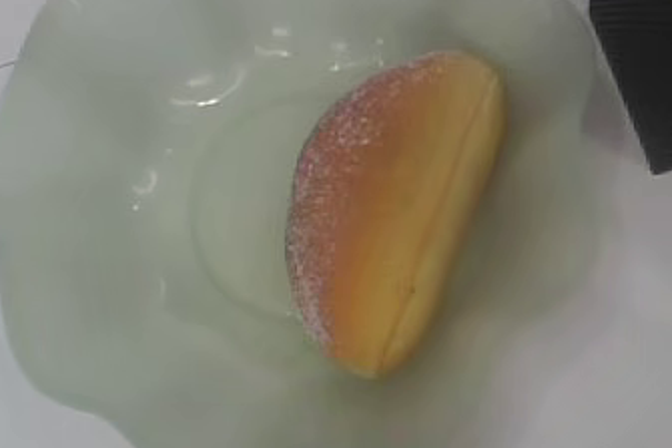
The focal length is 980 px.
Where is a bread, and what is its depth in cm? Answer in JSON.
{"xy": [396, 163], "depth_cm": 31.6}
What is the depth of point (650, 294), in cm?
34.9
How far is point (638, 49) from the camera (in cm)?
32.2
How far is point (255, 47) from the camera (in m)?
0.394
